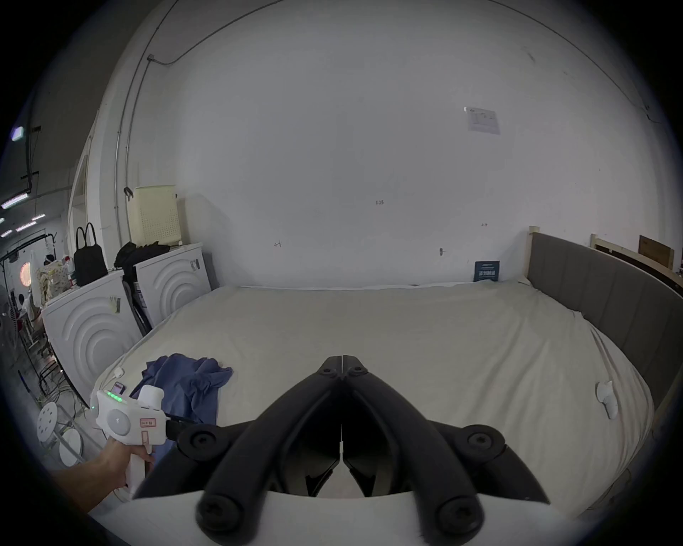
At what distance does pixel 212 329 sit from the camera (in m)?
0.73

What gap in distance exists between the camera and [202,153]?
113.9 centimetres

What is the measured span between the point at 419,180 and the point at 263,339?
1.06 m

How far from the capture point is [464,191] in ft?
3.04

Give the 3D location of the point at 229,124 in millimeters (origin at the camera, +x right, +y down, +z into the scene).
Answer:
(-797, -1060, 1038)

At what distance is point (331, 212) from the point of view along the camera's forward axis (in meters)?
1.11

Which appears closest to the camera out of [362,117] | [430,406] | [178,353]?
[430,406]

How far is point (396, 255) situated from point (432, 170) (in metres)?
0.52

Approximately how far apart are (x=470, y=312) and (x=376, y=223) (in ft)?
2.18

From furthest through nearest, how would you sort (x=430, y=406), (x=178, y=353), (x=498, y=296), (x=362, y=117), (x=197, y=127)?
(x=197, y=127)
(x=362, y=117)
(x=498, y=296)
(x=178, y=353)
(x=430, y=406)

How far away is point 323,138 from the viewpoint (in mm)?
983

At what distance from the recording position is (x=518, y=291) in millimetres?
789

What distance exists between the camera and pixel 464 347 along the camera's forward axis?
528mm

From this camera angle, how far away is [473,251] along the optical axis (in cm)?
101.2

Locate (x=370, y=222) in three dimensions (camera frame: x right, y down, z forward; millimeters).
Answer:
(159, -279, 1088)

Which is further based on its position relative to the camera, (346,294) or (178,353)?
(346,294)

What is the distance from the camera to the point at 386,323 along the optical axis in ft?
2.39

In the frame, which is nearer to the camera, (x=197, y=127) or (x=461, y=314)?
(x=461, y=314)

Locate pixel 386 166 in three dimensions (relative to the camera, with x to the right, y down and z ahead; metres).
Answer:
(0.239, -0.575, 0.976)

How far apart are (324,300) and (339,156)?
2.570ft

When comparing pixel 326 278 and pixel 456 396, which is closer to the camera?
pixel 456 396

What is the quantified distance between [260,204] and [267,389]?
108.9 cm

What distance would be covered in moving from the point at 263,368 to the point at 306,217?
0.87m
